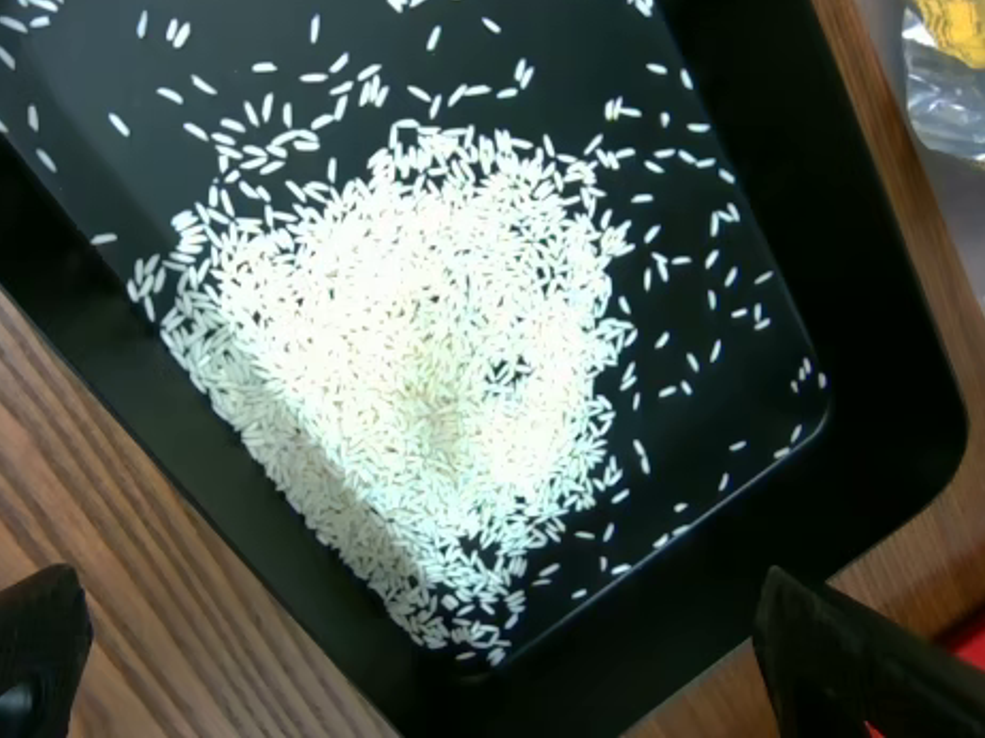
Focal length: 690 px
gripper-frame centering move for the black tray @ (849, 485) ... Right: 13.7 cm and down: 6.3 cm.
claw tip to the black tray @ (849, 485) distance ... 18.8 cm.
